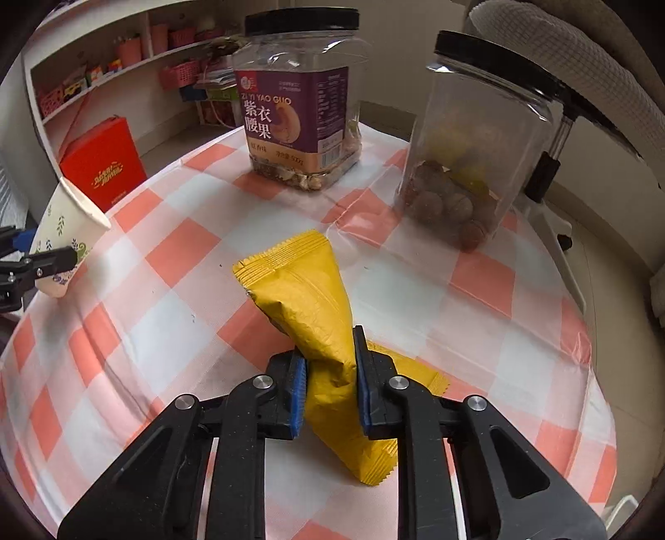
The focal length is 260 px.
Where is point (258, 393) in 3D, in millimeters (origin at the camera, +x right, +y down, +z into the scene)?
(-23, 38, 72)

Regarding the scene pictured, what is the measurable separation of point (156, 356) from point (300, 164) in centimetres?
19.9

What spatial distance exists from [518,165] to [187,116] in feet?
4.79

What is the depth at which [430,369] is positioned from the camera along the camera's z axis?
136 mm

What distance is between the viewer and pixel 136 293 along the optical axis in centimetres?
16.9

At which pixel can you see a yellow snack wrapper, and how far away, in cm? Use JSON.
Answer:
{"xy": [307, 298], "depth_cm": 10.0}

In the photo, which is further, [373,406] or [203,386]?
[203,386]

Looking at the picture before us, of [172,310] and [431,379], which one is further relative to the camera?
[172,310]

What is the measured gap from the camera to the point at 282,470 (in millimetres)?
108

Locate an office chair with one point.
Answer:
[574,62]

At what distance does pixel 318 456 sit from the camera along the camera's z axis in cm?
11.4

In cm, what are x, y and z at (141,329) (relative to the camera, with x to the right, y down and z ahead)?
(-14.5, 4.4, 15.1)

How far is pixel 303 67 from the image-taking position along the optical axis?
0.14m

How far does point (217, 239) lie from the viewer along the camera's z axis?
0.20 metres

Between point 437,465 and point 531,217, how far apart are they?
0.62 metres

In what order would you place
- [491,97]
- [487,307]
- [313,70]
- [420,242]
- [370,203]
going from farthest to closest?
[370,203] → [420,242] → [487,307] → [313,70] → [491,97]

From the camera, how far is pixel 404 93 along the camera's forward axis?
856mm

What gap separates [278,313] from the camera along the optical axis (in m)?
0.09
